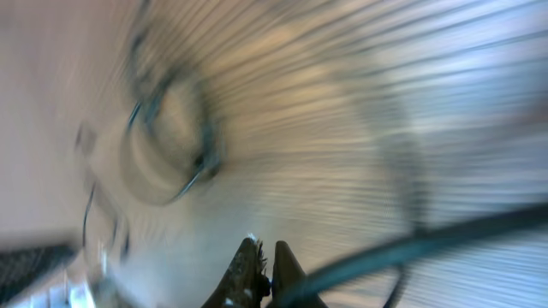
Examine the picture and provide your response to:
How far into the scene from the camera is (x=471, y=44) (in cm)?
9.4

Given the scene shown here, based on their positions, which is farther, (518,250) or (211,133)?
(211,133)

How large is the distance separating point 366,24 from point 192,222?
0.25 metres

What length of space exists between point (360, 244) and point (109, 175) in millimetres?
427

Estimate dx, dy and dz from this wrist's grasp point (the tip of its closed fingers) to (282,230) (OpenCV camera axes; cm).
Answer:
(0.8, 2.0, 10.1)

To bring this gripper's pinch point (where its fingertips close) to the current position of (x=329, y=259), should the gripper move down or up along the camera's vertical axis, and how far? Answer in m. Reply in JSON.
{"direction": "down", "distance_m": 0.032}

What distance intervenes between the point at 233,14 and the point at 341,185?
0.380ft

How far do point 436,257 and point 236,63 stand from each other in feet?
0.49

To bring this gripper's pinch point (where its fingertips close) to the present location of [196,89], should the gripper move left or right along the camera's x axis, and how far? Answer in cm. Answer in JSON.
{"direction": "left", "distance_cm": 5.6}

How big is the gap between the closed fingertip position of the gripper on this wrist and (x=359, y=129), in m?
0.07

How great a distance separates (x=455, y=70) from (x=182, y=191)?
0.817ft

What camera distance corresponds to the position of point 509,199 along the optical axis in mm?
101

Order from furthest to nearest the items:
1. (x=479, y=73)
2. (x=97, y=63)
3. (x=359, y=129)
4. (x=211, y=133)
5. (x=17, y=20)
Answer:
(x=17, y=20) → (x=97, y=63) → (x=211, y=133) → (x=359, y=129) → (x=479, y=73)

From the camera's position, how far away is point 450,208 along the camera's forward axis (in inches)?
4.57

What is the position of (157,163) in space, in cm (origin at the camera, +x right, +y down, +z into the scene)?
(-12.3, 1.2, 30.0)

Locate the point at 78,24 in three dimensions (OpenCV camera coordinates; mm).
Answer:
(-231, -154, 328)

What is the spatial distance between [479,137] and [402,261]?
0.07 metres

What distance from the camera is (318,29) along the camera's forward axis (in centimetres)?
13.0

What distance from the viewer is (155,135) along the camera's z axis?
0.28 m

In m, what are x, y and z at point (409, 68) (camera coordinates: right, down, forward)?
(0.055, -0.033, 0.110)

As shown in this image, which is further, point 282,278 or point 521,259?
point 521,259

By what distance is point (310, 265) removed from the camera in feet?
0.61

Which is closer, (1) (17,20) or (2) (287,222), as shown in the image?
(2) (287,222)

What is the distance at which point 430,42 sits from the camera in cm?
10.2

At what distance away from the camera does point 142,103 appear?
0.914 ft

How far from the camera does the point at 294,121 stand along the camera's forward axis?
15.7 centimetres

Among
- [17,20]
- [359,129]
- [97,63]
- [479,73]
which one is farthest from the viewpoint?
[17,20]
